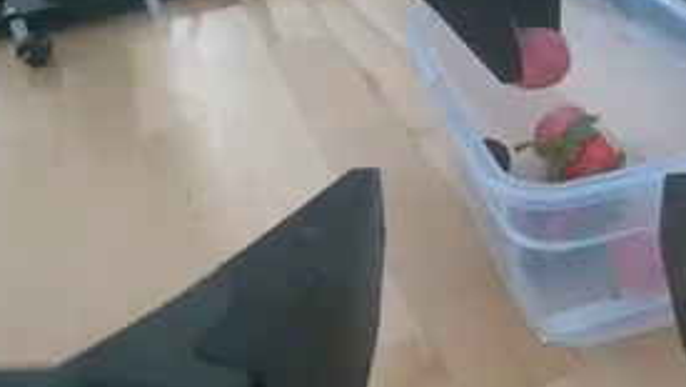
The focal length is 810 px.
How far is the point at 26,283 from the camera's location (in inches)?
15.89

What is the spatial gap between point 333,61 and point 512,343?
0.289 m

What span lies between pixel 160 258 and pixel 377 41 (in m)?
0.244

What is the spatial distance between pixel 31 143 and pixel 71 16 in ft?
0.682

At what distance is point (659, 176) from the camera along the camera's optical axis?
0.247 meters

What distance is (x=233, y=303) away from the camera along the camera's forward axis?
72mm

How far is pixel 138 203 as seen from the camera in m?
0.446

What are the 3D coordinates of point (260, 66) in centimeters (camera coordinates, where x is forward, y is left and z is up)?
(56.8, 5.5, 8.9)

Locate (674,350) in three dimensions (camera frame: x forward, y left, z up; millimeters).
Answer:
(299, -124, -59)

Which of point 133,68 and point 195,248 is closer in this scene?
point 195,248

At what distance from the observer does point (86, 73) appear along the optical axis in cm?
61.1

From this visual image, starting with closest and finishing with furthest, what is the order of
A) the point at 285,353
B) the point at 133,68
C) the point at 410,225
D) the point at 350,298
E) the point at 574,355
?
1. the point at 285,353
2. the point at 350,298
3. the point at 574,355
4. the point at 410,225
5. the point at 133,68

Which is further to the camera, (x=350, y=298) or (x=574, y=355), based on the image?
(x=574, y=355)

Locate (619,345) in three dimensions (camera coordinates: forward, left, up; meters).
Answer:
(0.307, -0.105, -0.058)

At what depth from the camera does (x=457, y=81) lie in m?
0.410

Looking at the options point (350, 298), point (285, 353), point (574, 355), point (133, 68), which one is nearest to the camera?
point (285, 353)

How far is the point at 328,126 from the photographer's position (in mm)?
481

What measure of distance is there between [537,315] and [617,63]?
0.159 metres

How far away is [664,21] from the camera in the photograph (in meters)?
0.351

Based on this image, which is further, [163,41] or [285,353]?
[163,41]

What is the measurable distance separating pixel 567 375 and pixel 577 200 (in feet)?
0.271

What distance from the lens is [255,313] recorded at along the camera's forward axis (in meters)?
0.071

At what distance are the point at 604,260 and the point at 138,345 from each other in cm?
23.1
